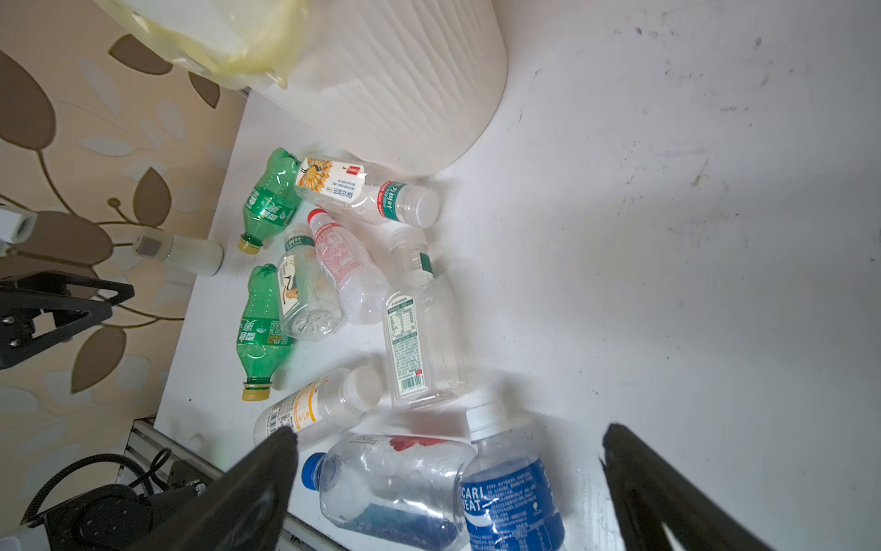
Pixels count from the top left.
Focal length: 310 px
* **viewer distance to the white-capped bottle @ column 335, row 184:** 36 cm
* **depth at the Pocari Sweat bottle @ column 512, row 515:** 19 cm
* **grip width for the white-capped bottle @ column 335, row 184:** 5 cm
